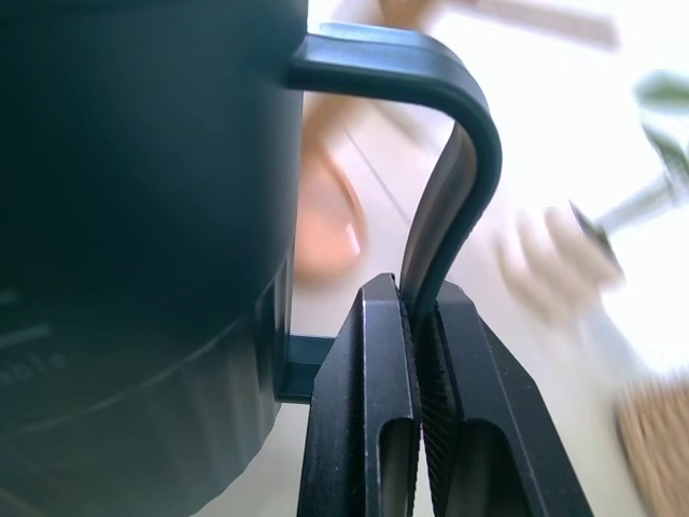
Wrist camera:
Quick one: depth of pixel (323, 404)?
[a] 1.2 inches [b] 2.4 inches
[b] 2.4 inches
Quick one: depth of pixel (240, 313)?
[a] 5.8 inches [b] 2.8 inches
[b] 2.8 inches
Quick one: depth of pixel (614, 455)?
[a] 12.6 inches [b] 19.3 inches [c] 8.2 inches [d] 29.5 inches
[a] 12.6 inches
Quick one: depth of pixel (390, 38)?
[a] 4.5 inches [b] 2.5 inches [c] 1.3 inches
[b] 2.5 inches
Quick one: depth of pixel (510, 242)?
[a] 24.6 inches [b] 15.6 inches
[b] 15.6 inches
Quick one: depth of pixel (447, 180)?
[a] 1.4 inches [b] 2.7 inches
[b] 2.7 inches
